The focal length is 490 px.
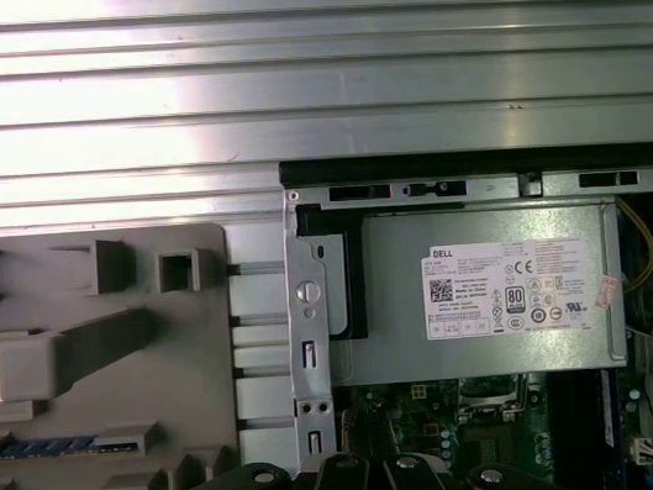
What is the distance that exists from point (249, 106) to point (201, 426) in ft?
0.82

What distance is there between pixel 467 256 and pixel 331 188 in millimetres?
70

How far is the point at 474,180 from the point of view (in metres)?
0.21

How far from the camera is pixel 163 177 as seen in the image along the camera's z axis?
0.38m

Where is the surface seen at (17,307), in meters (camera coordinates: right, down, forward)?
(-0.235, 0.048, 0.376)

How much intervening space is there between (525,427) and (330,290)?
23.9 cm

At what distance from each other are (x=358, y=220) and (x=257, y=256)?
0.18m

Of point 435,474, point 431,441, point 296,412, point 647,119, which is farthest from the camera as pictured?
point 647,119

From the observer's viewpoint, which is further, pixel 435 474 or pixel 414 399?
pixel 414 399

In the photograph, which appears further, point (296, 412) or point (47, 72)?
point (47, 72)

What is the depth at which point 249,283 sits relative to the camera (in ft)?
1.25

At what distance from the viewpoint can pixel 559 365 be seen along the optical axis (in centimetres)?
22.2

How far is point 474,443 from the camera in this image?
14.13 inches

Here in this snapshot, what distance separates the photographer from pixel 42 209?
38.4cm

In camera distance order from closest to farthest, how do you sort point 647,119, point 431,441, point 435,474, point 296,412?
1. point 435,474
2. point 296,412
3. point 431,441
4. point 647,119

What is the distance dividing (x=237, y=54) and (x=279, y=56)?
0.03 metres

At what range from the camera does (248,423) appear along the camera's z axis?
1.248 feet

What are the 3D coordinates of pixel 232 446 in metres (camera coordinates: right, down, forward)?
(-0.071, 0.153, 0.374)

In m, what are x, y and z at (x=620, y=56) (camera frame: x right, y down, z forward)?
(0.238, -0.153, 0.384)

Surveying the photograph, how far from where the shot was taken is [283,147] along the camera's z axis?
1.257 feet

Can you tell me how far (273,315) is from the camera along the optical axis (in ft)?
1.25

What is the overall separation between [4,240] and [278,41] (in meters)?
0.26

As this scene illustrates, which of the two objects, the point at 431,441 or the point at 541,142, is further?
the point at 541,142
